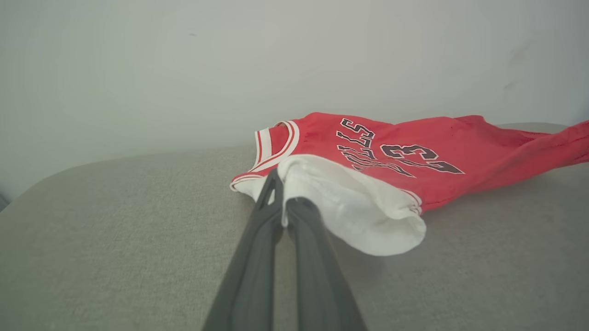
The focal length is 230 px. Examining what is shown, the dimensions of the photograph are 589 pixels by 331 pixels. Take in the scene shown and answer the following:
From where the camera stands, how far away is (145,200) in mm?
283

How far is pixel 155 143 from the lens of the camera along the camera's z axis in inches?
22.14

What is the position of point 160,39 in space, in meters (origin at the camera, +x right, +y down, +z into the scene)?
(-0.267, -0.236, 0.437)

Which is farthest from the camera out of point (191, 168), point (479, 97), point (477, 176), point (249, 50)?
point (479, 97)

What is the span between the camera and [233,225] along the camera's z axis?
24.7 cm

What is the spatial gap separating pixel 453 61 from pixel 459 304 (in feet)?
1.954

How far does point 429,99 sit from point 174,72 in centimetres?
64.4

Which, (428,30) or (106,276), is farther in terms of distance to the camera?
(428,30)

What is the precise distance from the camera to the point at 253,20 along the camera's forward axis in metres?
0.444

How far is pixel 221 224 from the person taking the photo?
9.73 inches

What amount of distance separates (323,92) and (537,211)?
0.435m

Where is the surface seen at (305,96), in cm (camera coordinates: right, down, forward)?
(2.7, -15.0, 55.3)

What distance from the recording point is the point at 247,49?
0.474 m

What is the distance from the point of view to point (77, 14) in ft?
1.276

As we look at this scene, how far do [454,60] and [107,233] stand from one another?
30.24 inches

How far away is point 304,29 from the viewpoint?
1.536ft

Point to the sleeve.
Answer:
[359,207]

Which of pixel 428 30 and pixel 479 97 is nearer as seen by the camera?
pixel 428 30
